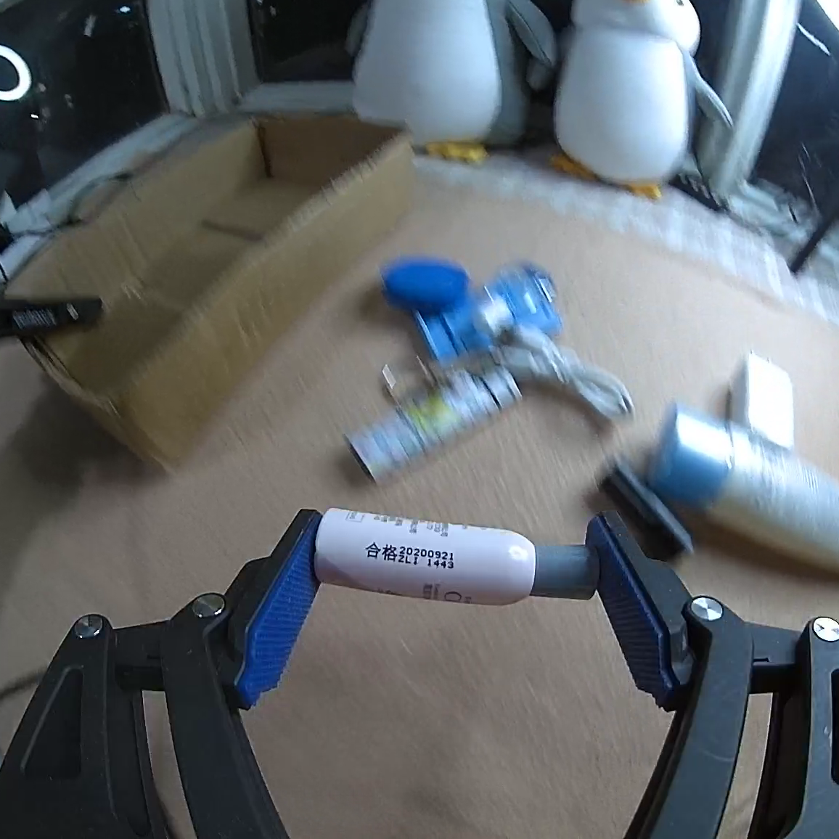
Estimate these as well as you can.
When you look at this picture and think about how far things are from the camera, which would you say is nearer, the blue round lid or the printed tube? printed tube
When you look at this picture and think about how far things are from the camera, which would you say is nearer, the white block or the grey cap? grey cap
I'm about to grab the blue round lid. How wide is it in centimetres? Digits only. 4.8
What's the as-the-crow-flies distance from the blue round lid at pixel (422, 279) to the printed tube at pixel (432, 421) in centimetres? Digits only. 8.8
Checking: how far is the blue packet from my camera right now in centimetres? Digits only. 22.4
